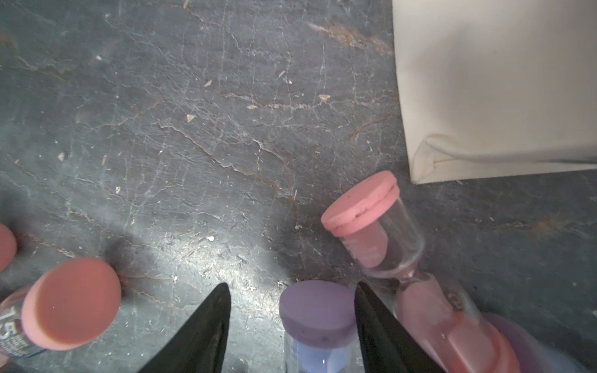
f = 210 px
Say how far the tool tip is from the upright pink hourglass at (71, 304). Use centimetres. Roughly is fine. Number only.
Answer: 12
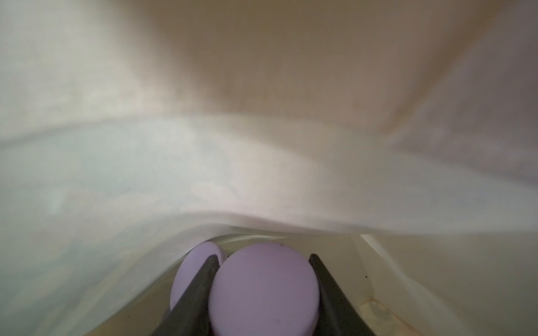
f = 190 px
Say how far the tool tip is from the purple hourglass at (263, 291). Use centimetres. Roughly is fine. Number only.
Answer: 3
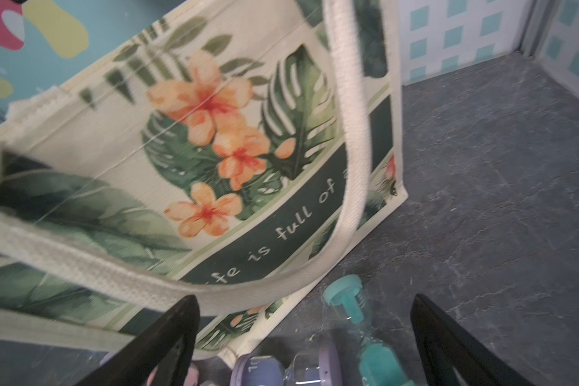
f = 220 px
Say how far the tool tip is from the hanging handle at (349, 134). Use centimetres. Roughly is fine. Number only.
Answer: 10
